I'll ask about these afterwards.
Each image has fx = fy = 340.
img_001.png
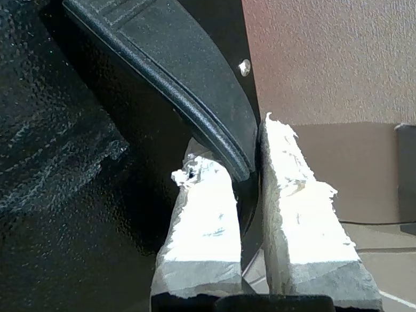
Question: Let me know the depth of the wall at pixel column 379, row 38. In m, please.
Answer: 0.276

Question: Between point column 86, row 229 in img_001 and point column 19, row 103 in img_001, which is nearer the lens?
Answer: point column 19, row 103 in img_001

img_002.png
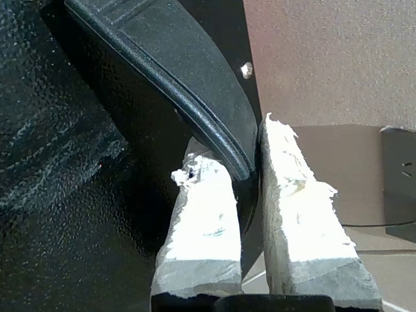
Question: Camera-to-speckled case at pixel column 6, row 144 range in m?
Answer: 0.102

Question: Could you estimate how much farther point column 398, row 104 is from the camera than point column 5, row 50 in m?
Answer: 0.203

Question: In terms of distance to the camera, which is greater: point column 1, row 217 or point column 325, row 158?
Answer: point column 325, row 158

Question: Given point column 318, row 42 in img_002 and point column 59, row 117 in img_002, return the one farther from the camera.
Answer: point column 318, row 42 in img_002

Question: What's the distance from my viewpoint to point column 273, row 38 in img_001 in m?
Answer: 0.339

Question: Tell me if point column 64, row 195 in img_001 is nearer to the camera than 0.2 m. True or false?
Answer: true

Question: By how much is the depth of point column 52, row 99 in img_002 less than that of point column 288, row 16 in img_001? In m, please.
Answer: 0.203

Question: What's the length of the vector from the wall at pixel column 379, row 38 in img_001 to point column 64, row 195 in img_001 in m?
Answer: 0.271

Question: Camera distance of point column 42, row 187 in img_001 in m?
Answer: 0.113

